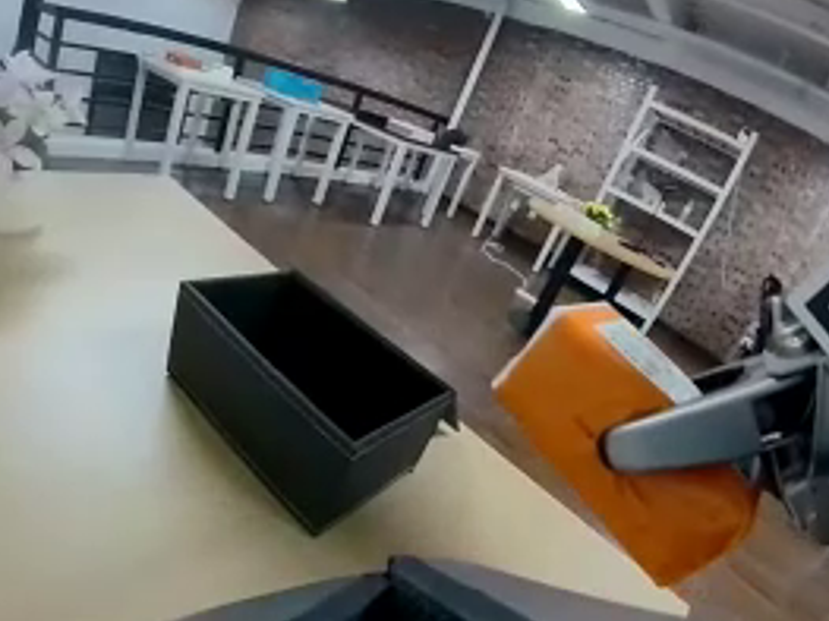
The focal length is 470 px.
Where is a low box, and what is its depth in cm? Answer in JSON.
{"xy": [266, 427], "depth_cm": 32.4}
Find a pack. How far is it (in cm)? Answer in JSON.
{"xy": [587, 386], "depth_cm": 24.7}
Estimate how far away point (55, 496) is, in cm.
26.2
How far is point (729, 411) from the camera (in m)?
0.196
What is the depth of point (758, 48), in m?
3.402
